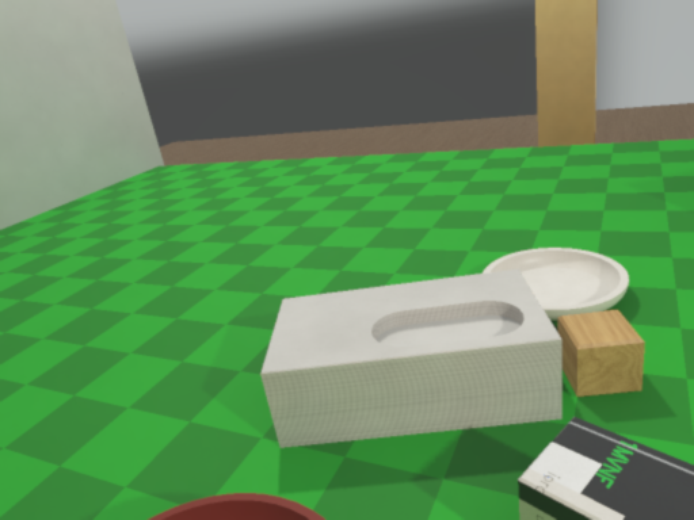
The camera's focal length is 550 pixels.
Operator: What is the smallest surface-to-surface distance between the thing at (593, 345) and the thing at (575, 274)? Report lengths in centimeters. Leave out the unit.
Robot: 2.8
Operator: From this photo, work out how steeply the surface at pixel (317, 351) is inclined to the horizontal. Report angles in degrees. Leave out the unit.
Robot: 0
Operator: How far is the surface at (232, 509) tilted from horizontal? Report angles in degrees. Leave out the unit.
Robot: 80
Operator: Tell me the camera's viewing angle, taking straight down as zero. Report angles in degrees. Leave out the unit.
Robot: 67
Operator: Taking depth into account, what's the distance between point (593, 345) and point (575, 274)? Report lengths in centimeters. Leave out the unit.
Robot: 11.7
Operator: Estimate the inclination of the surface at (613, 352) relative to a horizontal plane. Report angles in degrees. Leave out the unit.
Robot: 89
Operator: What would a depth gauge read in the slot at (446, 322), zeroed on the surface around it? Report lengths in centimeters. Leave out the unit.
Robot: 0.8
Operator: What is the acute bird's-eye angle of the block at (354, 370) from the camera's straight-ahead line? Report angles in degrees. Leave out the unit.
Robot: 84
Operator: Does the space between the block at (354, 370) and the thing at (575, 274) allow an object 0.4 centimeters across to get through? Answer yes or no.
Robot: Yes.
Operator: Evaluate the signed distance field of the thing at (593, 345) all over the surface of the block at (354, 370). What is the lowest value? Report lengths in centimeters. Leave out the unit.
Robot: 1.0
